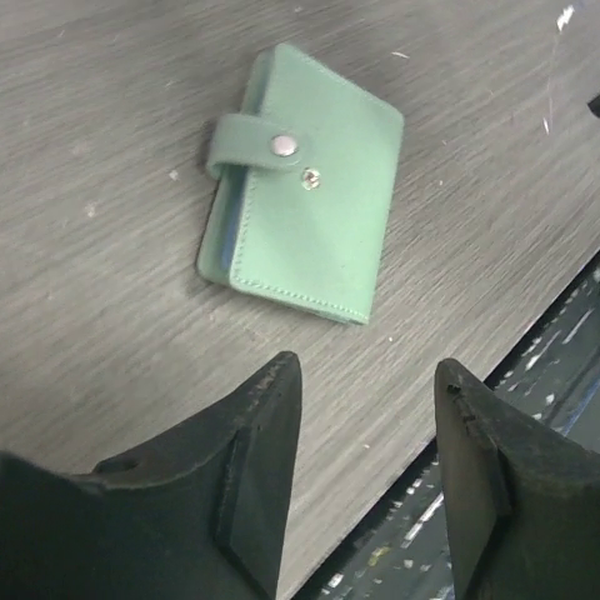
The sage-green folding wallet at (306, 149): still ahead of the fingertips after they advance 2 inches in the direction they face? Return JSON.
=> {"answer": true}
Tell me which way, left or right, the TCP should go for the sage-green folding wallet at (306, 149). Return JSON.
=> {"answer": "left"}
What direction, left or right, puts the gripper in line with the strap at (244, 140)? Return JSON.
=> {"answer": "left"}
